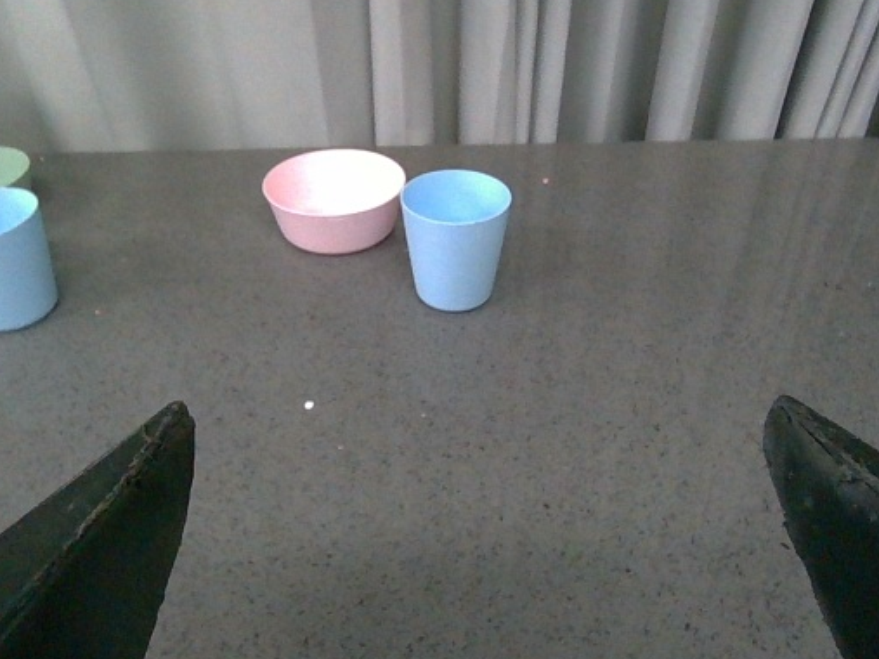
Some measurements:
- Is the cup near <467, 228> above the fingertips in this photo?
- Yes.
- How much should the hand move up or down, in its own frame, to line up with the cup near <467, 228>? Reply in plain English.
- Move 5.3 inches down.
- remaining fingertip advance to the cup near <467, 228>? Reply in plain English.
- About 12.8 inches.
